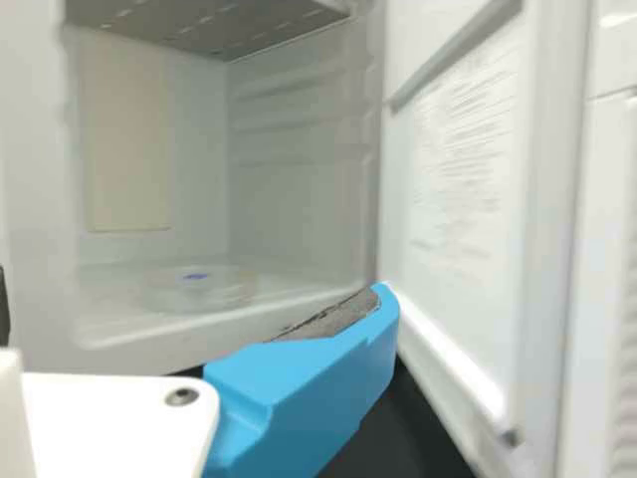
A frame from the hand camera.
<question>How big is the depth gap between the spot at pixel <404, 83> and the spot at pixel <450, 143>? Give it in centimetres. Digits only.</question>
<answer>8.9</answer>
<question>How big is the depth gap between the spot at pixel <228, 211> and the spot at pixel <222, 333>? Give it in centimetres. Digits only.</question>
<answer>29.3</answer>
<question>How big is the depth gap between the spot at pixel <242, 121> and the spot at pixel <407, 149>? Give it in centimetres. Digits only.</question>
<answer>24.4</answer>
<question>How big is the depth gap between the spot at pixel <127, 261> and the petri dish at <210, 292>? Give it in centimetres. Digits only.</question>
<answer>18.7</answer>
